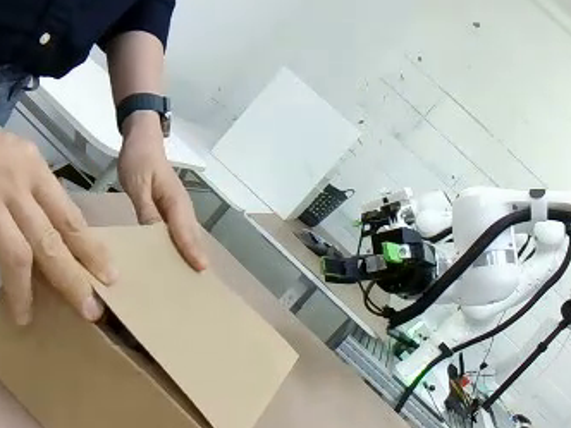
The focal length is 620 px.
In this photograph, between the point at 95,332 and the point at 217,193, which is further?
the point at 217,193

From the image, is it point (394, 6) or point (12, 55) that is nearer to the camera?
point (12, 55)

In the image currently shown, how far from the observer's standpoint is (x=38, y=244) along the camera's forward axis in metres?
0.346

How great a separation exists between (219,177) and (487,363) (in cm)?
179.9

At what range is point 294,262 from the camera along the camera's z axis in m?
1.990

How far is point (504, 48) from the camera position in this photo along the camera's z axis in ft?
10.553

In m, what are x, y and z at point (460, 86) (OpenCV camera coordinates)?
(0.947, -0.705, 3.274)

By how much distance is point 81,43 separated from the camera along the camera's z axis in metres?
0.610

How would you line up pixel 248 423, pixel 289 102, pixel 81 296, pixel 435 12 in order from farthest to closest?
pixel 435 12, pixel 289 102, pixel 248 423, pixel 81 296

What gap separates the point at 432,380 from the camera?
6.419 feet

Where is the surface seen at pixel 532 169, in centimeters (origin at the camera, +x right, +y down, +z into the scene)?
(133.9, -26.3, 321.8)

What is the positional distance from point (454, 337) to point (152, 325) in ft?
5.961

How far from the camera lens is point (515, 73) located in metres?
3.213

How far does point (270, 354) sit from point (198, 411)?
0.173 metres

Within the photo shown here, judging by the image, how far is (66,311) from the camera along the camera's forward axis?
0.362 m

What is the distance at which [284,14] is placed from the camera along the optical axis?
10.961 feet

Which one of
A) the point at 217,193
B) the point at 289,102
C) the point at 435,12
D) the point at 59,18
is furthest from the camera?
the point at 435,12

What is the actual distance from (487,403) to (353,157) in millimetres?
1597

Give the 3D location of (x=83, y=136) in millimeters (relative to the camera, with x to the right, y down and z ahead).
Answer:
(-355, -141, 1059)

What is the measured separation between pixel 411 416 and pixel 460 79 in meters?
2.058

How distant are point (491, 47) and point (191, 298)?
3.155 m

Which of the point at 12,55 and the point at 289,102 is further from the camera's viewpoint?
the point at 289,102

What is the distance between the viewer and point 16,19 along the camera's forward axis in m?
0.527
